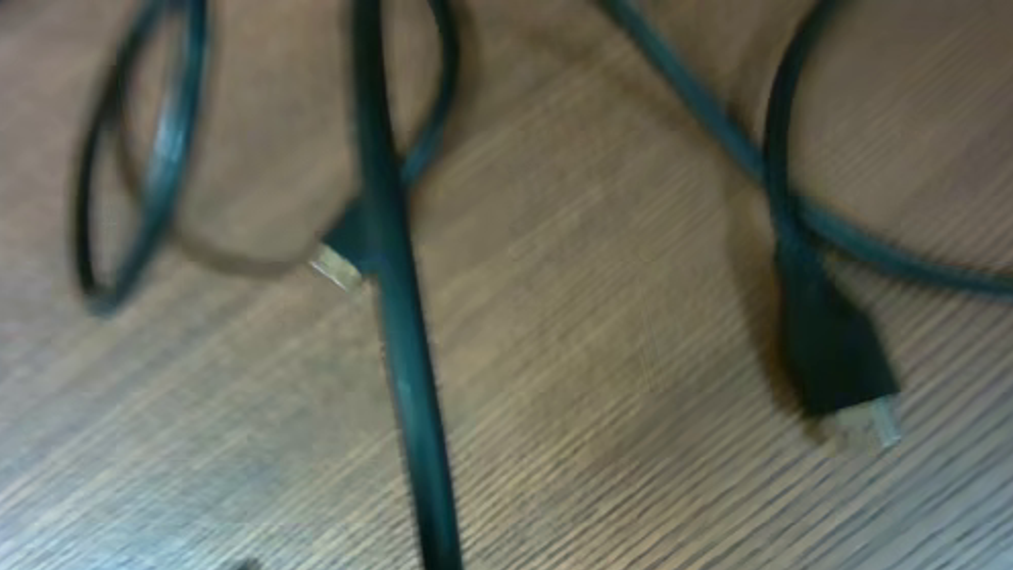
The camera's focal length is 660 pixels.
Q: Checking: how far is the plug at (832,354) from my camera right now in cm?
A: 15.3
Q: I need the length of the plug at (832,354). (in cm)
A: 4.7
